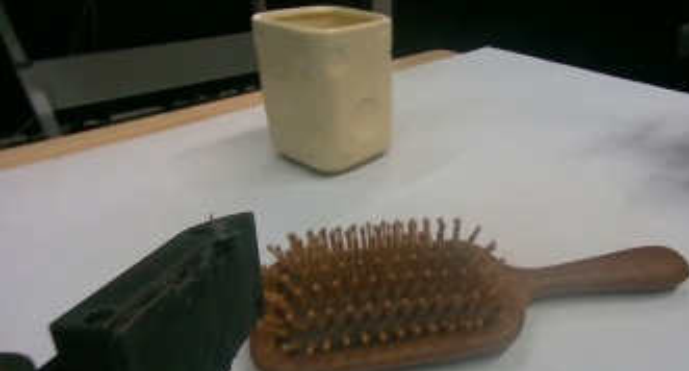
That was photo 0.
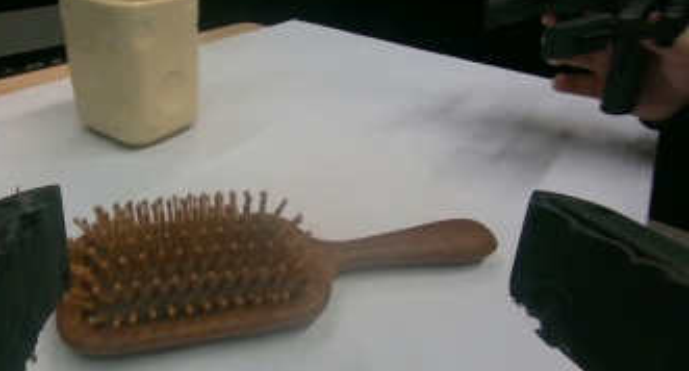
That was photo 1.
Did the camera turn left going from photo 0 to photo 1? no
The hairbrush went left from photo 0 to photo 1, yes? yes
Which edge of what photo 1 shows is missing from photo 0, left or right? right
